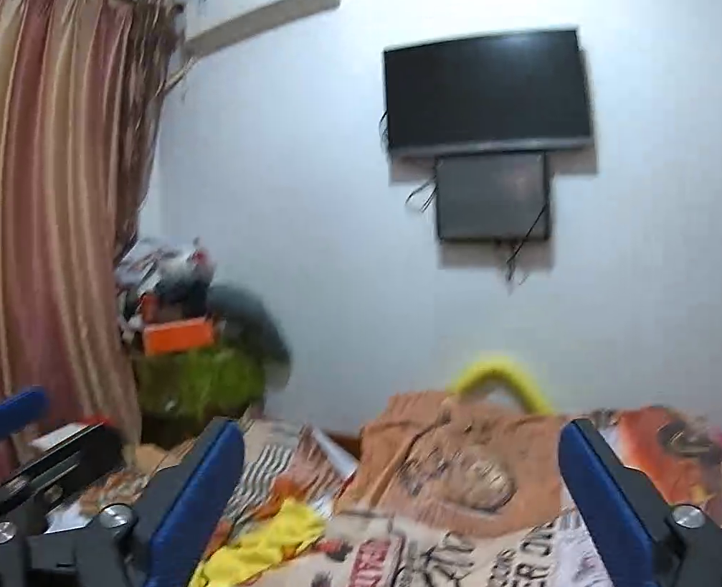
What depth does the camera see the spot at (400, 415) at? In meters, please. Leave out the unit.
0.867
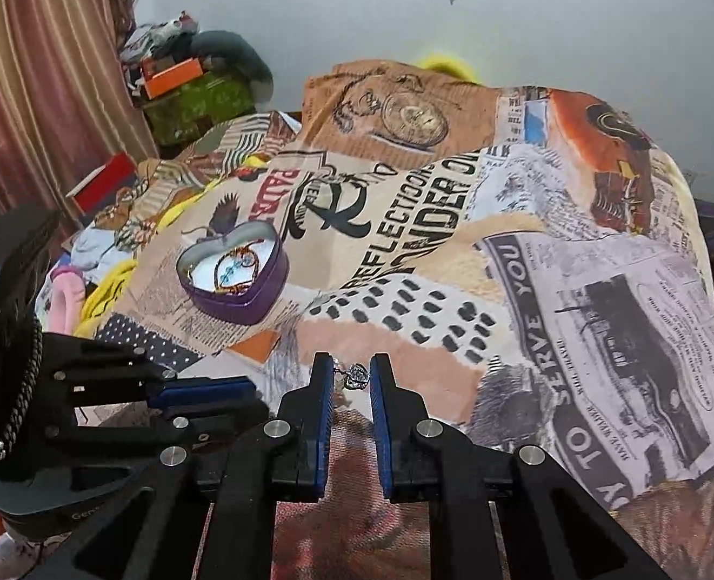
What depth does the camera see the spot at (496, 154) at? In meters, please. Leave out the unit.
0.388
